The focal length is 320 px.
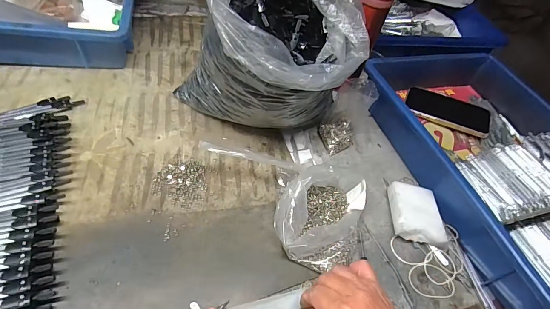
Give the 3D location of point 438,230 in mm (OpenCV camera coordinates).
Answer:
(205, 94, 401)

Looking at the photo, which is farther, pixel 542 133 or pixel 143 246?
pixel 542 133

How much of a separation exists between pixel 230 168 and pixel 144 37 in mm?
318

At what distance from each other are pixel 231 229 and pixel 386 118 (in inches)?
12.05

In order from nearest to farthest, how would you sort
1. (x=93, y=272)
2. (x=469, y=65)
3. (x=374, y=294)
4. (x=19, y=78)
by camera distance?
(x=374, y=294)
(x=93, y=272)
(x=19, y=78)
(x=469, y=65)

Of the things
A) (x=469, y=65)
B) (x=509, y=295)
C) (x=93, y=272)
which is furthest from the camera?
(x=469, y=65)

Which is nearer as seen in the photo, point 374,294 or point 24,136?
point 374,294

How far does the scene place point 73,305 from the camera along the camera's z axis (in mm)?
313

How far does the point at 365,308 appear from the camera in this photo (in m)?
0.278

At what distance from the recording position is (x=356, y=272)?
329 mm

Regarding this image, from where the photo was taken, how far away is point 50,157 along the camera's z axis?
1.273 ft

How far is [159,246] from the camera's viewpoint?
1.188ft

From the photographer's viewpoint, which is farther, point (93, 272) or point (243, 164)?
point (243, 164)

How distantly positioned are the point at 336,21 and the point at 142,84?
12.43 inches

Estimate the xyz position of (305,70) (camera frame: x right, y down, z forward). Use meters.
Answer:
(0.032, -0.091, 0.347)

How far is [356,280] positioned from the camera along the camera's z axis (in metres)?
0.312

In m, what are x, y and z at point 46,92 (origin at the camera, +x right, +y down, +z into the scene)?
(-0.335, -0.092, 0.471)

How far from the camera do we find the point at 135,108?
1.581 feet

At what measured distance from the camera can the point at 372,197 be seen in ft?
1.492

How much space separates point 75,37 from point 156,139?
0.606 feet

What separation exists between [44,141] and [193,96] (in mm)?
195

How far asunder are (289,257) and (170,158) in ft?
0.680

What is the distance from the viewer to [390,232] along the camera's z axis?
419mm
